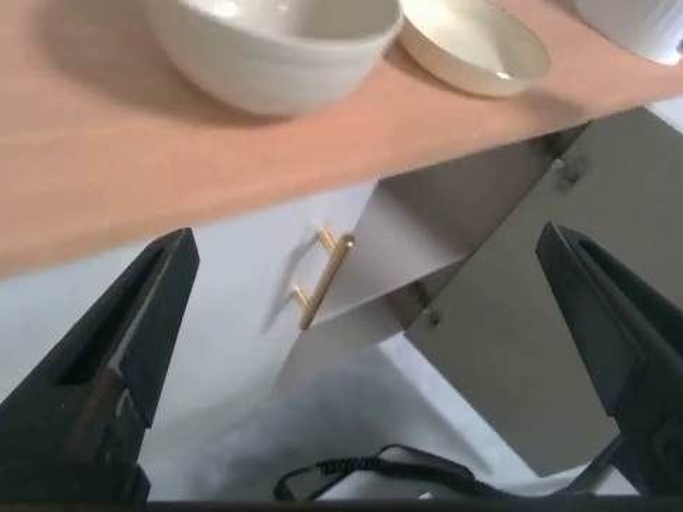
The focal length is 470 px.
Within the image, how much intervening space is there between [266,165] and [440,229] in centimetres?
64.2

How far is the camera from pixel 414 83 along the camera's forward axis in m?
0.345

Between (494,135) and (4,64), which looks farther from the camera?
(494,135)

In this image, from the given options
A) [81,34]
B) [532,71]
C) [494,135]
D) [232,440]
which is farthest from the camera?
[232,440]

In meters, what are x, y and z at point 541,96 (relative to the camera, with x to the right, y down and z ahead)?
(0.175, -0.140, 0.409)

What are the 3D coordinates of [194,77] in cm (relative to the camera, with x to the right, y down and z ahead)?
(-7.8, -9.5, 24.6)

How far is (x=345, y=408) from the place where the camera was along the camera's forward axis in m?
1.021

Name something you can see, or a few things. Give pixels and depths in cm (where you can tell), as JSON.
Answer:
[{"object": "deep off-white bowl", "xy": [273, 43]}, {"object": "shallow cream dish", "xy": [475, 43], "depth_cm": 44.1}]

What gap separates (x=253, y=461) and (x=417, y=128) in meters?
0.797

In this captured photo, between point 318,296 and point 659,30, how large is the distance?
52.0cm

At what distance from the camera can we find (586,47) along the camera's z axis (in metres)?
0.556

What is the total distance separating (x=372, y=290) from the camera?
0.710 meters

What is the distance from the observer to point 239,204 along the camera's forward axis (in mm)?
218

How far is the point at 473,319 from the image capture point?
87.9 cm

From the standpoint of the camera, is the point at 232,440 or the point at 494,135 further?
the point at 232,440

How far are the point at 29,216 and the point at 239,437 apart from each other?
0.836 meters

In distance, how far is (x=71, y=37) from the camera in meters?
0.251

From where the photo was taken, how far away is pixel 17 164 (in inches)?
7.33
